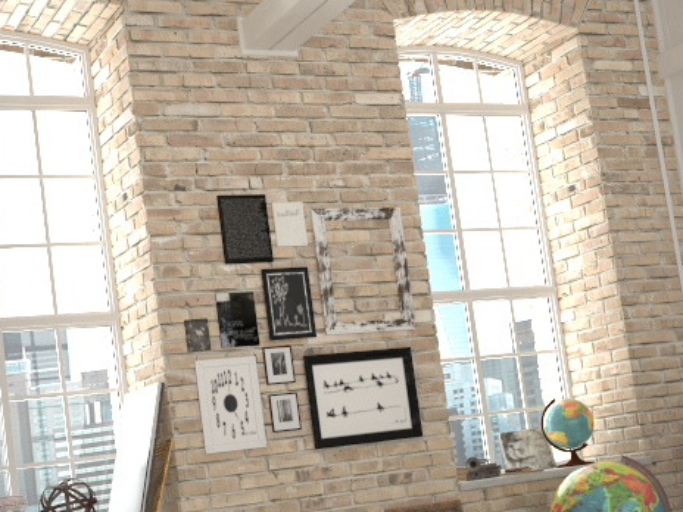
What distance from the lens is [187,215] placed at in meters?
7.33

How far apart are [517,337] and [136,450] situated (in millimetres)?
3048

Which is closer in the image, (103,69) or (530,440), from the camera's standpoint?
(103,69)

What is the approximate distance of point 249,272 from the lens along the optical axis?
7.43 meters

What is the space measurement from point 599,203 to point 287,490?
3.02 meters

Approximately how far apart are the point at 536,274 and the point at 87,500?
383 centimetres

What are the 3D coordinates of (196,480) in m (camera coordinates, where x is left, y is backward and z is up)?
(0.79, -7.03, -1.22)

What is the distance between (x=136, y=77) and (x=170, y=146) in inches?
16.7

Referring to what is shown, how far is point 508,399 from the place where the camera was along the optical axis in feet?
29.2

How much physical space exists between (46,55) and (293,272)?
6.57 feet

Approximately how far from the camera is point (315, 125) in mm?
7828

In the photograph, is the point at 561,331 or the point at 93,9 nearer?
the point at 93,9

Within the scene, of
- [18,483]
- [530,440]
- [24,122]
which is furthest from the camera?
[530,440]

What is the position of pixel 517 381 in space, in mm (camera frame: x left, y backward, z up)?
(-1201, -8957, -863)

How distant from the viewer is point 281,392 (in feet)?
24.2

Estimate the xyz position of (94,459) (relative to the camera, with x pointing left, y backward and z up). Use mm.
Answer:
(1424, -7491, -1176)

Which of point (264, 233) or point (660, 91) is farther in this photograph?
point (660, 91)

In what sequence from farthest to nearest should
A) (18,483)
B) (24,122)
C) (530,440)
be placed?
1. (530,440)
2. (24,122)
3. (18,483)

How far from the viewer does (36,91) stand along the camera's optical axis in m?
7.81

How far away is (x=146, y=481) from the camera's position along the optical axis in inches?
272

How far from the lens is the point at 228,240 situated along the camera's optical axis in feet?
24.2

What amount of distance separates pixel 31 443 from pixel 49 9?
2454 mm

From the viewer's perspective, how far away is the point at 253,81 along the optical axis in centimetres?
770
